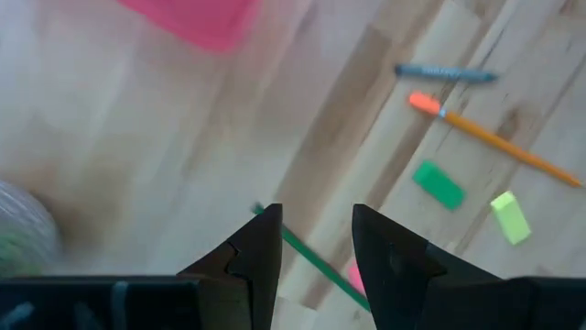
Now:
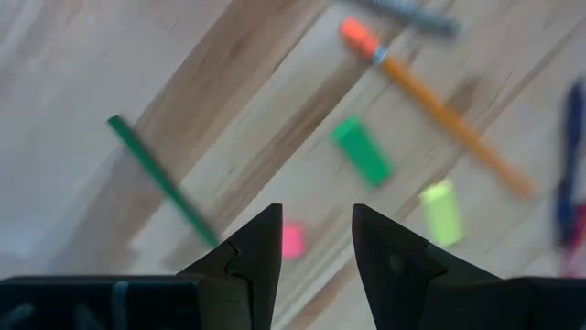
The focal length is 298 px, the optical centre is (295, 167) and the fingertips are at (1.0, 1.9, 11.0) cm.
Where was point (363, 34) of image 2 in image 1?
[424, 99]
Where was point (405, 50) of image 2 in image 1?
[457, 102]
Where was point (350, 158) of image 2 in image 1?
[430, 193]
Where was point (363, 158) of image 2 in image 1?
[440, 190]
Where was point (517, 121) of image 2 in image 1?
[559, 130]
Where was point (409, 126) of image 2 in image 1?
[471, 157]
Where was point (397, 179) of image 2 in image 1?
[468, 199]
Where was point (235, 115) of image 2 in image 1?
[340, 180]
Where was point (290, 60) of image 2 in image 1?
[374, 132]
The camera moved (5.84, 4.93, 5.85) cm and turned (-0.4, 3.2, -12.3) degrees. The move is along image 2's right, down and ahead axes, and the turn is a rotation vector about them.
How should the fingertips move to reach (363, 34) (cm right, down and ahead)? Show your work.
Same point in image 1: (424, 99)
Lens distortion: small
With the camera's turn undone = (424, 99) rotated by (0.4, -3.2, 12.3) degrees = (416, 125)
Disparity in y = 125 - 34 = 91 px
Pixels from centre = 125 - 167 = -42 px
Depth = (focal length * move down - pixels from centre * move ahead) / disparity = (298 * 4.93 - (-42) * 5.85) / 91 = (1469.14 - (-245.7)) / 91 = 1714.84 / 91 = 18.8 cm
Right of the camera = (x - centre x) * depth / focal length = (363 - 295) * 18.8 / 298 = 4.3 cm
Down from the camera = (y - centre y) * depth / focal length = (34 - 167) * 18.8 / 298 = -8.4 cm
Offset = (right, down, depth) - fingertips = (4.3, -8.4, 18.8) - (1.0, 1.9, 11.0) = (3.3, -10.3, 7.8) cm
Between the fingers? no
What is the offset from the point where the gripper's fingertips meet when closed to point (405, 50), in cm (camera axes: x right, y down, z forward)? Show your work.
Same point in image 1: (457, 102)
Lens distortion: small
With the camera's turn undone = (457, 102) rotated by (0.4, -3.2, 12.3) degrees = (446, 135)
Disparity in y = 135 - 50 = 85 px
Pixels from centre = 135 - 167 = -32 px
Depth = (focal length * move down - pixels from centre * move ahead) / disparity = (298 * 4.93 - (-32) * 5.85) / 85 = (1469.14 - (-187.2)) / 85 = 1656.34 / 85 = 19.5 cm
Right of the camera = (x - centre x) * depth / focal length = (405 - 295) * 19.5 / 298 = 7.2 cm
Down from the camera = (y - centre y) * depth / focal length = (50 - 167) * 19.5 / 298 = -7.7 cm
Offset = (right, down, depth) - fingertips = (7.2, -7.7, 19.5) - (1.0, 1.9, 11.0) = (6.2, -9.6, 8.5) cm
Between the fingers? no
